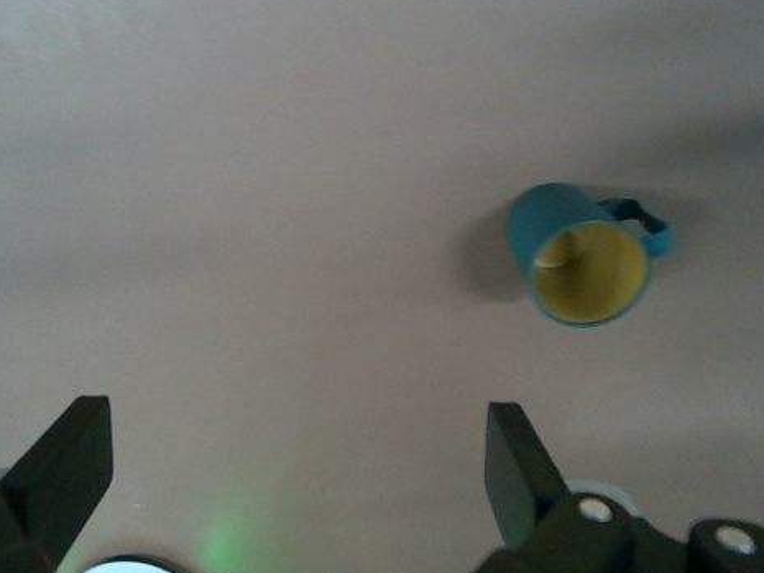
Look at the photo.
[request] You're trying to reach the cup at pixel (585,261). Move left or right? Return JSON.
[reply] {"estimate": "right"}
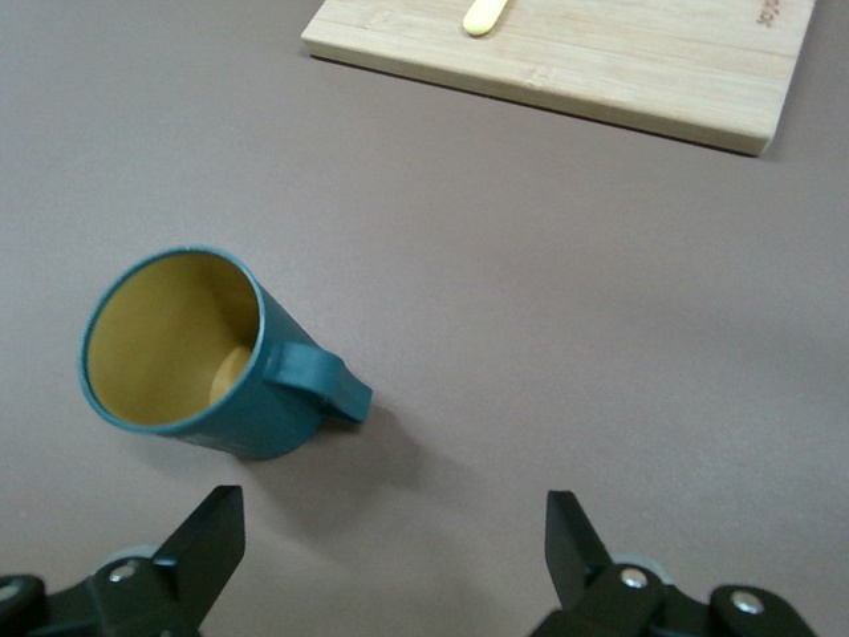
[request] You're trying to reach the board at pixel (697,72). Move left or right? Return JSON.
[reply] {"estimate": "right"}
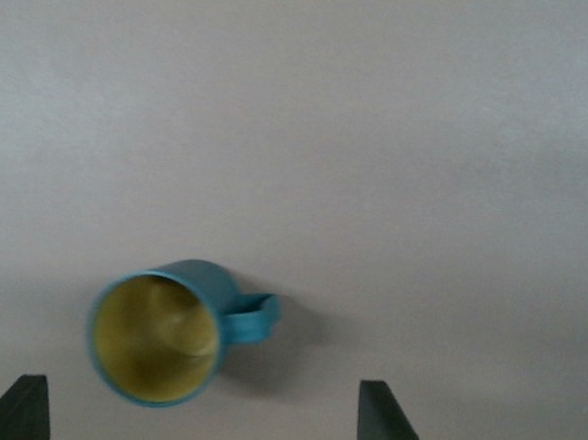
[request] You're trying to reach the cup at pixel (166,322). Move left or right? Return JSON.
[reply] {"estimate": "left"}
